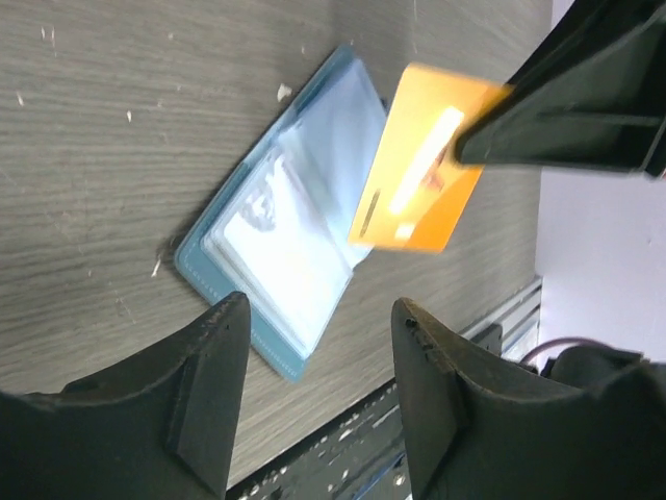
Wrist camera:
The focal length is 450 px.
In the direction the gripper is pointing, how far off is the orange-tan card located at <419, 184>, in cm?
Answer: 7.4 cm
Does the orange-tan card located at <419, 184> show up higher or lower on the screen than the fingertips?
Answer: higher
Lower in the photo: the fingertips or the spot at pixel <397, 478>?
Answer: the spot at pixel <397, 478>
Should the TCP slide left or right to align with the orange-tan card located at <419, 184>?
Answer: right
